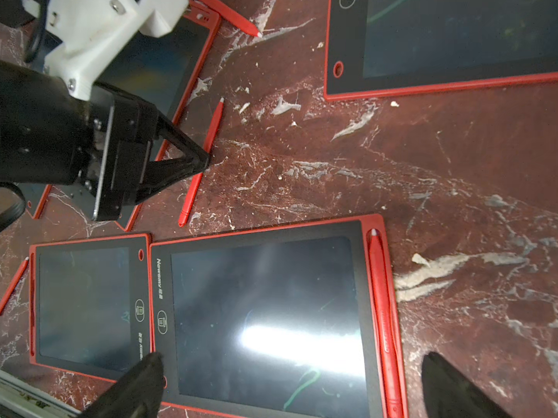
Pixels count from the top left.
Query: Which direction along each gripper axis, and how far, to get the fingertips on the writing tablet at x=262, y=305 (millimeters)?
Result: left by 24 millimeters, down by 66 millimeters and forward by 97 millimeters
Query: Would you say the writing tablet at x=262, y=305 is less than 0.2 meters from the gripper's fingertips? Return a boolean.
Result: true
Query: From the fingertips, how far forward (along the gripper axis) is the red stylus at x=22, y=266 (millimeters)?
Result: 224 millimeters
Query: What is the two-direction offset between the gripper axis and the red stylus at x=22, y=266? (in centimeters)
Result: left by 36.8 centimeters and down by 12.7 centimeters
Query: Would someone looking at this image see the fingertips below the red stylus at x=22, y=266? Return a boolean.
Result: true
